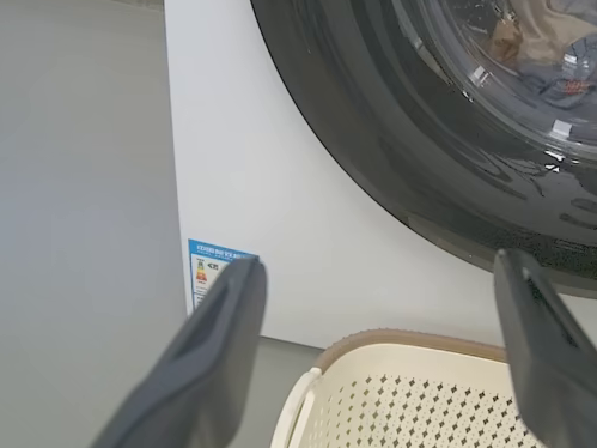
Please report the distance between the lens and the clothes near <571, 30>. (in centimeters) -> 40.0 cm
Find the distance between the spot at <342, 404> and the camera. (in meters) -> 0.473 m
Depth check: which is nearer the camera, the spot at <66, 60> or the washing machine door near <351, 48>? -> the washing machine door near <351, 48>
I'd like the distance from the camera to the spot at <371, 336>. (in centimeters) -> 45.3 cm
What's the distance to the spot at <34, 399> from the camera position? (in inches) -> 21.7 in
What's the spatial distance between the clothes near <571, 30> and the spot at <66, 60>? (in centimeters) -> 81.9 cm
